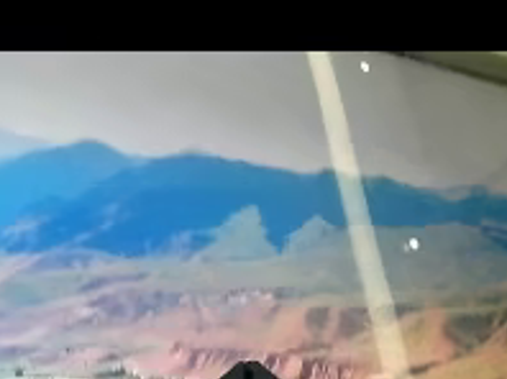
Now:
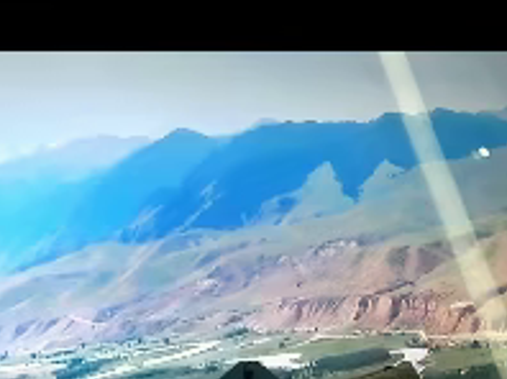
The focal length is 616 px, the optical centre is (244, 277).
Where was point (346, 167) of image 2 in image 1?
[273, 214]
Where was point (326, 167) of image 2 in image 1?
[252, 211]
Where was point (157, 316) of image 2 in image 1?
[13, 340]
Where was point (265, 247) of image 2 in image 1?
[165, 282]
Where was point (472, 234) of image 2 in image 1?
[399, 306]
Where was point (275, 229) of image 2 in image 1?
[181, 265]
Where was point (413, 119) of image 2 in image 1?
[352, 179]
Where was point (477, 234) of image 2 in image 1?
[407, 307]
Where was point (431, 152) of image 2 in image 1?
[366, 215]
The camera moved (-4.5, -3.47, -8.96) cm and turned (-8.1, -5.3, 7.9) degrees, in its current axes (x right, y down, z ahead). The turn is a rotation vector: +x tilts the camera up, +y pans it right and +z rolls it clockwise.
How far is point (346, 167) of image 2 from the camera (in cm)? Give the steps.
Match in image 1: (273, 214)
Lens distortion: small
Without the rotation = (273, 214) rotated by (8.1, 5.3, -7.9) degrees = (316, 116)
Parallax in y = 116 - 167 = -51 px
Pixels from centre = 116 - 277 = -161 px
Depth = (focal length * move down - pixels from centre * move ahead) / parallax = (616 * (-3.47) - (-161) * (-8.96)) / (-51) = (-2137.52 - 1442.56) / (-51) = -3580.08 / (-51) = 70.2 cm
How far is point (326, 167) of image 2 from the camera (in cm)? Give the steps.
Match in image 1: (252, 211)
Lens distortion: small
Without the rotation = (252, 211) rotated by (8.1, 5.3, -7.9) degrees = (294, 116)
Parallax in y = 116 - 167 = -51 px
Pixels from centre = 116 - 277 = -161 px
Depth = (focal length * move down - pixels from centre * move ahead) / parallax = (616 * (-3.47) - (-161) * (-8.96)) / (-51) = (-2137.52 - 1442.56) / (-51) = -3580.08 / (-51) = 70.2 cm
